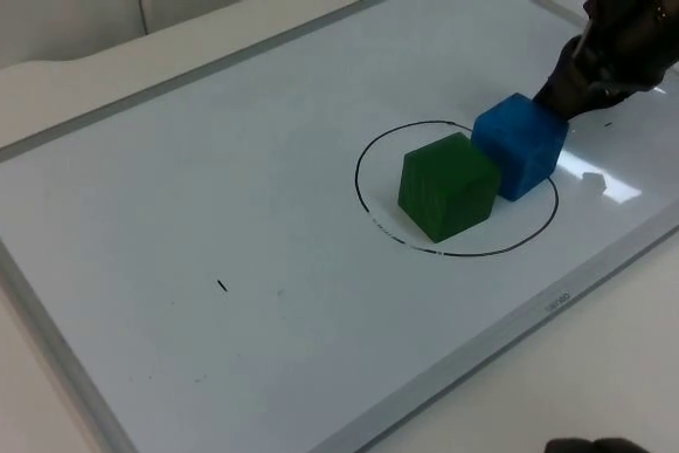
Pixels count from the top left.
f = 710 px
1. Find the true width of the blue cube at pixel (519, 134).
0.059 m
2. Can you estimate how wide the green cube at pixel (449, 180) actually is?
0.074 m
3. For the log: distance between the drawn circle at pixel (443, 248) and the green cube at pixel (449, 180)?
0.053 m
